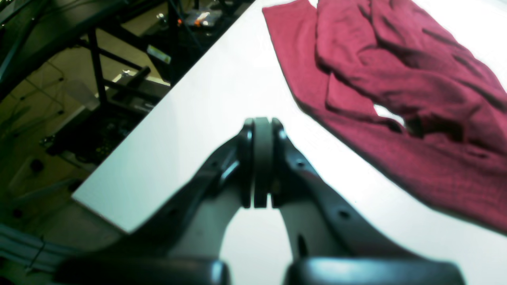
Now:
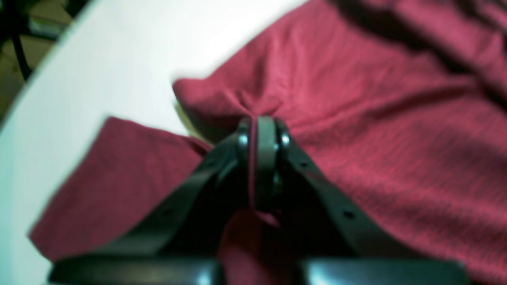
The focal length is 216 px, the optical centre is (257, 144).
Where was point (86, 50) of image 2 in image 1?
[209, 63]
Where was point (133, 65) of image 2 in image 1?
[242, 72]
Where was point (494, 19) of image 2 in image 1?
[440, 62]
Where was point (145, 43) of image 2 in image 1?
[248, 62]
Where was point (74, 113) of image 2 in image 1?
[209, 95]
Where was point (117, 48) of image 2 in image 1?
[229, 64]
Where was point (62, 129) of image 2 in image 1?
[203, 102]
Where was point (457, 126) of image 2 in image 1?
[417, 106]
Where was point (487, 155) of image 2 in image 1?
[429, 117]
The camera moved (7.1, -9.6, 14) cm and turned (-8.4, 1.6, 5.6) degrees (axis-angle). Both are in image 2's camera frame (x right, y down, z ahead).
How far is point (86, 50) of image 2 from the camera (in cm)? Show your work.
In image 1: (209, 63)
Lens distortion: small
Corrected for the turn = (209, 63) rotated by (8.4, -1.6, -5.6) degrees = (189, 30)
Shift in x = 189 - 86 = 103 px
Pixels from centre = 189 - 257 = -68 px
Depth = (focal length * move right - pixels from centre * move ahead) / shift = (216 * 7.1 - (-68) * 14) / 103 = (1533.6 - (-952)) / 103 = 2485.6 / 103 = 24.1 cm
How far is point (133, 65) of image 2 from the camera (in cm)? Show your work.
In image 1: (242, 72)
Lens distortion: small
Corrected for the turn = (242, 72) rotated by (8.4, -1.6, -5.6) degrees = (226, 37)
Shift in x = 226 - 133 = 93 px
Pixels from centre = 226 - 257 = -31 px
Depth = (focal length * move right - pixels from centre * move ahead) / shift = (216 * 7.1 - (-31) * 14) / 93 = (1533.6 - (-434)) / 93 = 1967.6 / 93 = 21.2 cm
